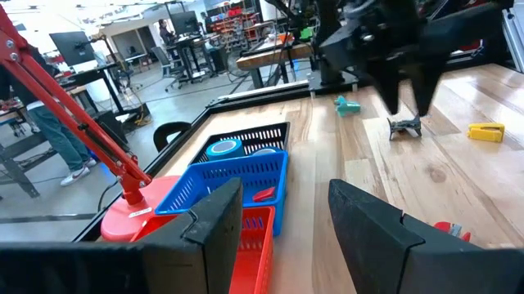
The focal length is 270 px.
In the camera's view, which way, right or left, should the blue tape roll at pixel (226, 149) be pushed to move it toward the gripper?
Right.
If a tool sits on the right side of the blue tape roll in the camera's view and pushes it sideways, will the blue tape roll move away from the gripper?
Yes.
